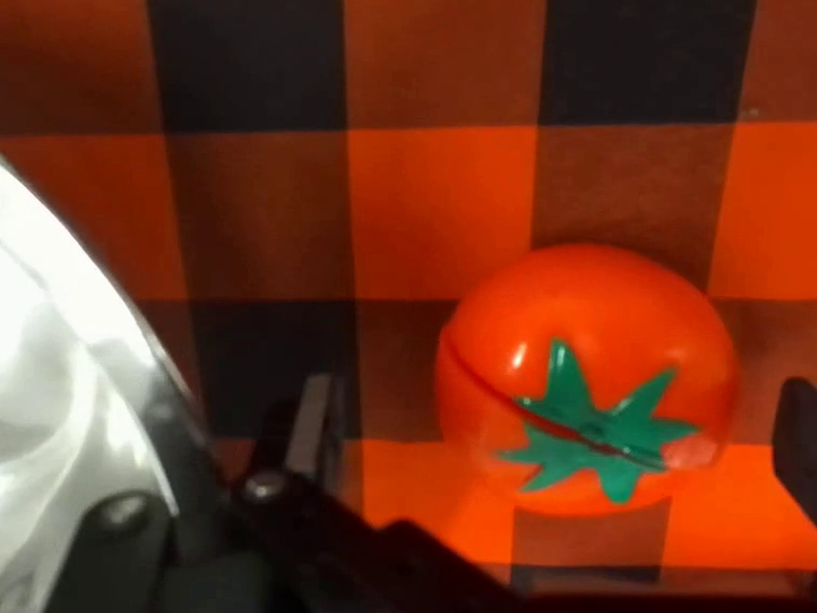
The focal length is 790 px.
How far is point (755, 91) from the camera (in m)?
0.16
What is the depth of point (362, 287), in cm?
18.8
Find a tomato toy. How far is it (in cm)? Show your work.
Position in the image: (584, 364)
Edge pixels: (435, 379), (736, 379)
Apparent span = 736 - 435 = 301 px
Real span ~ 6.1 cm
Distance from the camera = focal length * real span / apparent span = 790 * 6.1 / 301 = 16.0 cm
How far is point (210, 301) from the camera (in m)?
0.19
